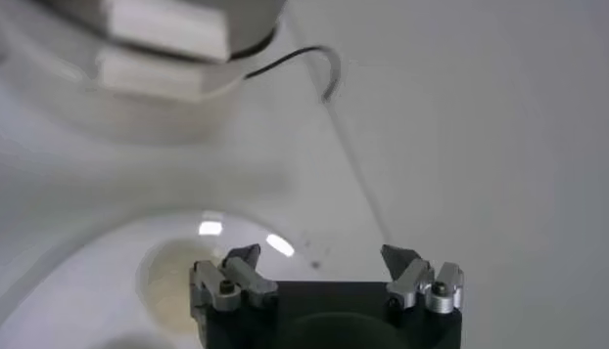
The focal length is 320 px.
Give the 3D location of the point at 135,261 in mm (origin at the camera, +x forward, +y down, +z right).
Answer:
(302, 82, -160)

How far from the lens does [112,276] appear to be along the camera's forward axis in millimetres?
289

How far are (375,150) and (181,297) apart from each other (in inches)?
13.72

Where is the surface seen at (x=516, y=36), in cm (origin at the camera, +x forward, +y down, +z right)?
(42.8, -18.7, 28.7)

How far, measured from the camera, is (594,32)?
0.422 metres

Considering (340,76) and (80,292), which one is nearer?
(80,292)

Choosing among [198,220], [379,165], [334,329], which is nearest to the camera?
[334,329]

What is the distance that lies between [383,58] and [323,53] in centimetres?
10.5

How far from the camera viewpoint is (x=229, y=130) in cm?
40.9

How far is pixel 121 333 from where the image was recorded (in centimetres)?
27.6

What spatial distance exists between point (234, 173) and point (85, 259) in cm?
16.9

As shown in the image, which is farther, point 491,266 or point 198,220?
point 491,266

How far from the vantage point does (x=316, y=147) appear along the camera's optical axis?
46.1cm

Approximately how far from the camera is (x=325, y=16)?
0.576 meters

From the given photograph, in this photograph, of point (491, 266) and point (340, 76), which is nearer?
point (491, 266)

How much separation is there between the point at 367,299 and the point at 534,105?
411 millimetres

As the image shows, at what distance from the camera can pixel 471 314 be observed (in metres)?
0.395

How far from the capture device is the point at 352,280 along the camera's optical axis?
0.402 metres

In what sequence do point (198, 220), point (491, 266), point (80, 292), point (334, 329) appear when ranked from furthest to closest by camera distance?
point (491, 266) → point (198, 220) → point (80, 292) → point (334, 329)

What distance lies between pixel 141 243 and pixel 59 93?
0.186 m

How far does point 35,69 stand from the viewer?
338mm

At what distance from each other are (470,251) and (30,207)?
0.488 meters

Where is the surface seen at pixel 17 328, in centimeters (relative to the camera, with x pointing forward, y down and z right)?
(24.8, 11.9, -22.2)
